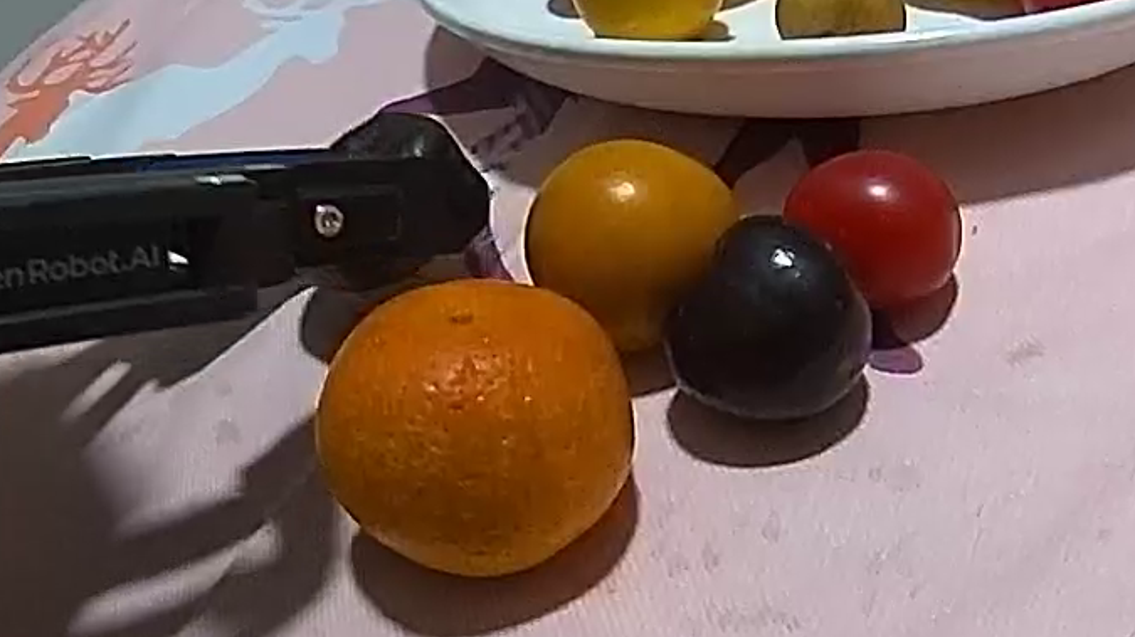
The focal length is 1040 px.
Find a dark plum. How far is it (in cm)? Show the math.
Location: (772, 321)
Endpoints: (707, 407), (835, 254)
Span in the image = sqrt((835 - 707)^2 + (407 - 254)^2) = 199 px
True span ≈ 3.1 cm
Depth = focal length * true span / span in the image = 1040 * 3.1 / 199 = 16.2 cm
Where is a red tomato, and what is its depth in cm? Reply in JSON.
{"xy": [873, 229], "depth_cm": 15.9}
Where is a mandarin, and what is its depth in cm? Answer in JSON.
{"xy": [478, 431], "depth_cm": 13.7}
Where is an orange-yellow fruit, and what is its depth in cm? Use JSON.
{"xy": [629, 241], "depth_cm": 16.7}
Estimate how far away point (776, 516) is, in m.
0.153
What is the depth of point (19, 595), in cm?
20.0
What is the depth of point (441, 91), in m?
0.286
